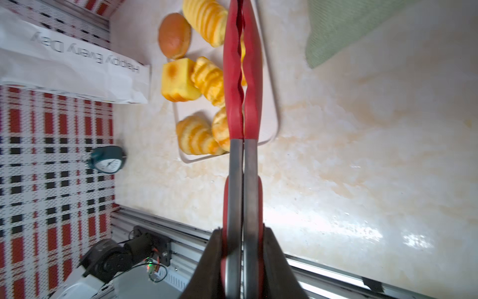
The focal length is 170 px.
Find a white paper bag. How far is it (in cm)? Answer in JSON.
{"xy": [50, 62], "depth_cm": 35.1}
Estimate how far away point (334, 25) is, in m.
0.176
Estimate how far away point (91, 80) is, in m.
0.408
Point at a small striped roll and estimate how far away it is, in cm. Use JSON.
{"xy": [196, 141], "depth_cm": 34.4}
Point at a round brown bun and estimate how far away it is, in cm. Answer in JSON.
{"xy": [175, 28], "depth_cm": 38.6}
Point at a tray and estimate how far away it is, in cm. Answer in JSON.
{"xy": [200, 107], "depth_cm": 39.6}
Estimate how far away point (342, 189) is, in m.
0.239
